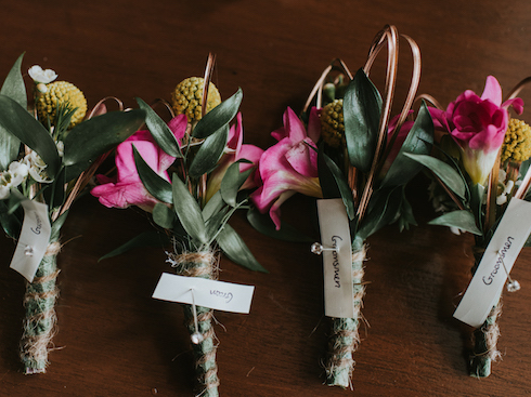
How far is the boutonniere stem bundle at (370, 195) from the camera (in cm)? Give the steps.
Endpoints: (392, 26), (345, 388)
True size ≈ 17.5 cm
Size in pixels = √((392 - 345)² + (388 - 26)²) = 365 px
Focal length ≈ 860 px
Depth = focal length · true size / size in pixels = 860 · 17.5 / 365 = 41.2 cm
